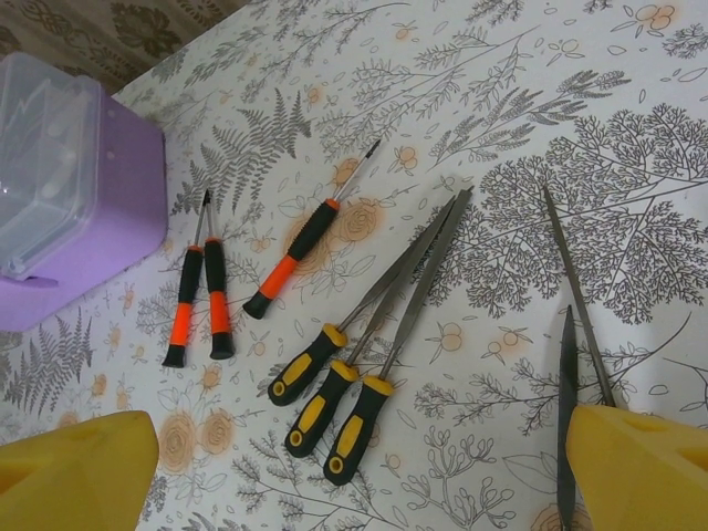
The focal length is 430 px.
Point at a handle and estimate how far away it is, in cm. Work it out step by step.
Location: (313, 420)
Edge pixels: (292, 455), (347, 366)
Apparent size = sqrt((347 - 292)^2 + (455 - 366)^2) = 105 px
Physical size ≈ 6.0 cm
Depth = focal length * physical size / apparent size = 430 * 6.0 / 105 = 24.6 cm
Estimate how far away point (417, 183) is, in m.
0.265
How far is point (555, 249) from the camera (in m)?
0.215
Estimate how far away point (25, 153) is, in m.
0.313
